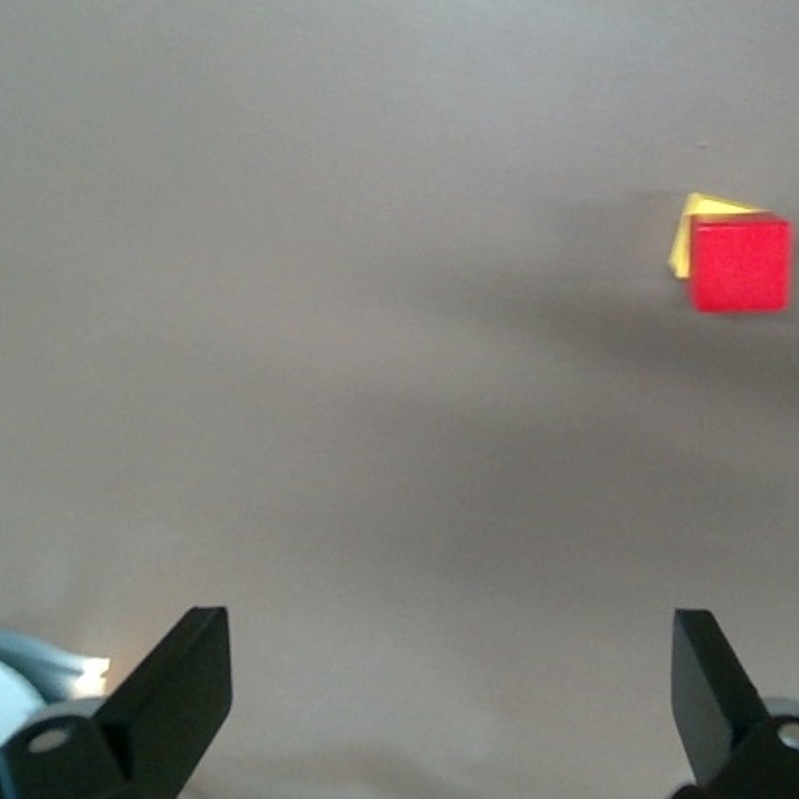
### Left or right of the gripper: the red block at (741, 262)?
right

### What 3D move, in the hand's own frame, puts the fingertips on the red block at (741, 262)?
14.0 cm right, 8.4 cm up, 25.0 cm forward

